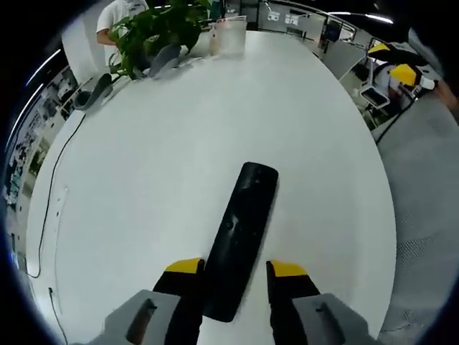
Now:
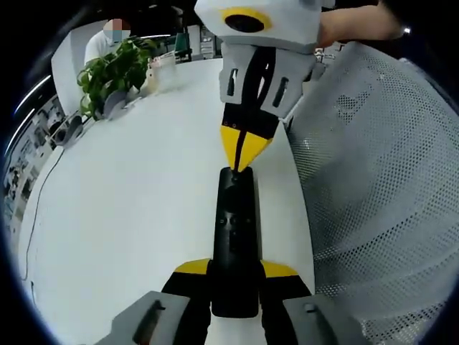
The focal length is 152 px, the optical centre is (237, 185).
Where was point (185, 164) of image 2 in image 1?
[317, 156]
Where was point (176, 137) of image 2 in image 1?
[289, 118]
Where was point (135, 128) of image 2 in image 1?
[212, 92]
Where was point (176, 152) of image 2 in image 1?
[299, 138]
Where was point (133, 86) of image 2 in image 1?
[183, 45]
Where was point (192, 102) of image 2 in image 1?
[277, 77]
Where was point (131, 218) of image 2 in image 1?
[273, 220]
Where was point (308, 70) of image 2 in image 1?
moved
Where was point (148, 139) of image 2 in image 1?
[247, 111]
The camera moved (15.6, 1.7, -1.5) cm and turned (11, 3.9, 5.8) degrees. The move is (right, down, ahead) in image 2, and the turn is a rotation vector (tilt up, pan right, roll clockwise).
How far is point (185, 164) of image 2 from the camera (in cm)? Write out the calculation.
In image 1: (317, 156)
Lens distortion: too large to triangulate
Depth ≈ 19.5 cm
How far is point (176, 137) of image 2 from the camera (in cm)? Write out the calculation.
In image 1: (289, 118)
Lens distortion: too large to triangulate
Depth ≈ 23.2 cm
